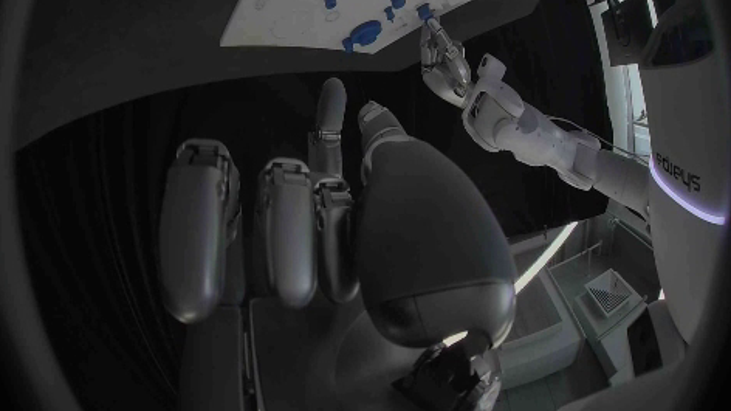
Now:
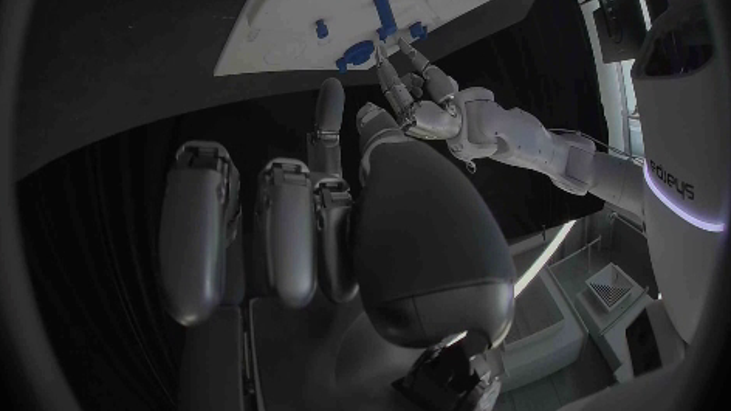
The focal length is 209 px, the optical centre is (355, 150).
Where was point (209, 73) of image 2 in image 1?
[216, 43]
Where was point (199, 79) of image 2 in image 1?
[205, 49]
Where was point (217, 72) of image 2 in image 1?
[224, 42]
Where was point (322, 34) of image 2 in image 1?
[331, 5]
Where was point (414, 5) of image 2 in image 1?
out of view
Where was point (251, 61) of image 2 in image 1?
[258, 32]
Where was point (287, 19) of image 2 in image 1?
out of view
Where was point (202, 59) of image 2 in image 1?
[209, 27]
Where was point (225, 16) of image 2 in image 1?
out of view
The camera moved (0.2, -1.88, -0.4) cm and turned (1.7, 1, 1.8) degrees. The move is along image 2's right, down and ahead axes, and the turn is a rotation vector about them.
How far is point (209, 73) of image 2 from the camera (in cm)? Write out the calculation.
Match in image 1: (216, 43)
Lens distortion: too large to triangulate
Depth by eye ~ 22.7 cm
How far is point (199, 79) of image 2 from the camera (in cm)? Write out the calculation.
Match in image 1: (205, 49)
Lens distortion: too large to triangulate
Depth by eye ~ 22.5 cm
